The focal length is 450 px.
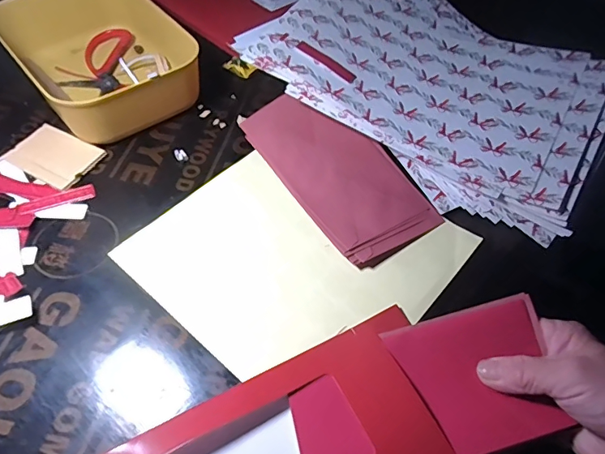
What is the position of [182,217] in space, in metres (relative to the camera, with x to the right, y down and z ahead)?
(-0.100, -0.008, 0.390)

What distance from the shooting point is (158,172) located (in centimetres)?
41.8

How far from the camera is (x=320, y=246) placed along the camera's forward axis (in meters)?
0.373

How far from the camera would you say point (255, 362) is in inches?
12.33

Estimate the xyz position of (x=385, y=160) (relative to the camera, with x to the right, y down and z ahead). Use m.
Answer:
(0.078, -0.062, 0.416)

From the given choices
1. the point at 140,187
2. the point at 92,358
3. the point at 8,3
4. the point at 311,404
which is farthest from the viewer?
the point at 8,3

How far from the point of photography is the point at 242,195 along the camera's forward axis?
40.6cm

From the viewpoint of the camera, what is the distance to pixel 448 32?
0.477 meters

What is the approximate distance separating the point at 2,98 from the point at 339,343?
416 mm

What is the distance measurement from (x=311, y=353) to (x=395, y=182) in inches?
7.04

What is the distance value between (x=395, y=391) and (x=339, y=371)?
3.8 centimetres

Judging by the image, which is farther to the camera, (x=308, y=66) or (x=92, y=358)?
(x=308, y=66)

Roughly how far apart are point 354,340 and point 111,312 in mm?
176

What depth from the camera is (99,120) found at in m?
0.413

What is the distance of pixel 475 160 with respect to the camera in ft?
1.264

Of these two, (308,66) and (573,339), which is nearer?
(573,339)

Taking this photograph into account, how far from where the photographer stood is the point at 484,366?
0.966 ft

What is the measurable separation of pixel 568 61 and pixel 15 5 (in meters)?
0.555

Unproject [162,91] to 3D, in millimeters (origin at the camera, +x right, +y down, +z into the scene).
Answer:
(-123, -121, 417)

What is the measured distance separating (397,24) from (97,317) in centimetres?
39.5

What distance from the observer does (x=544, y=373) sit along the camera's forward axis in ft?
0.884

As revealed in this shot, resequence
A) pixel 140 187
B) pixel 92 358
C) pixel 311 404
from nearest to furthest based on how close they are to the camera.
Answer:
1. pixel 311 404
2. pixel 92 358
3. pixel 140 187

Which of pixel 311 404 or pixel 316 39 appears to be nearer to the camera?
pixel 311 404
